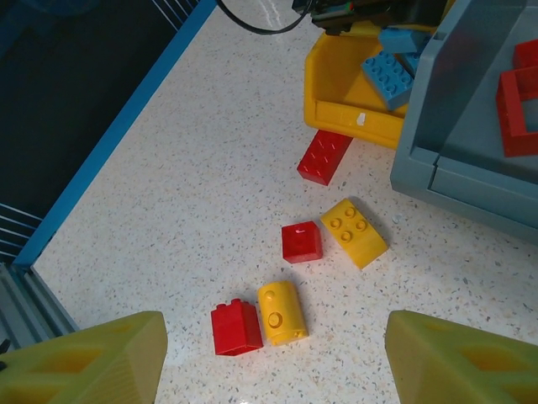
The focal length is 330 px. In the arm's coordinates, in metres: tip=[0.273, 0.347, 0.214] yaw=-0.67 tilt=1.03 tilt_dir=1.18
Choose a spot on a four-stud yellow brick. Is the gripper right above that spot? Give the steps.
Four-stud yellow brick: pixel (348, 226)
Spot straight below the gripper: (383, 364)
Error right in the picture ≈ -0.009 m
Error up in the picture ≈ 0.109 m
Picture right, in the arm's axes = (cos(yaw), sin(yaw)) = (cos(-0.67), sin(-0.67)) = (0.784, -0.621)
Picture up, in the arm's axes = (-sin(yaw), cos(yaw)) = (0.621, 0.784)
Move = error right × picture right + error up × picture up = -0.009 × (0.784, -0.621) + 0.109 × (0.621, 0.784) = (0.061, 0.091) m
Target = tip + move = (0.273, 0.347) + (0.061, 0.091) = (0.334, 0.438) m
Distance to move = √(0.061² + 0.091²) = 0.110 m
Lined up (within 0.02 m)? 0.110 ≥ 0.02, so no
